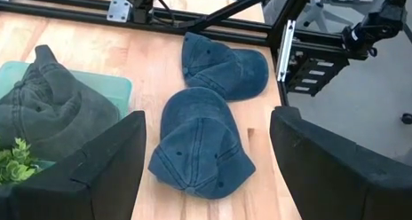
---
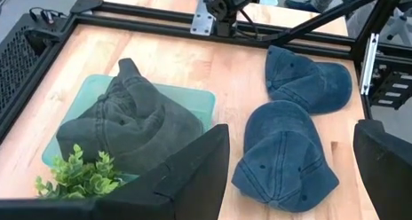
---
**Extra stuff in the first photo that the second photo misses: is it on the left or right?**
right

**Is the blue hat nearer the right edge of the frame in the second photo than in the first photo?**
yes

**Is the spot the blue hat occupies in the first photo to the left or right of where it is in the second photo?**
left

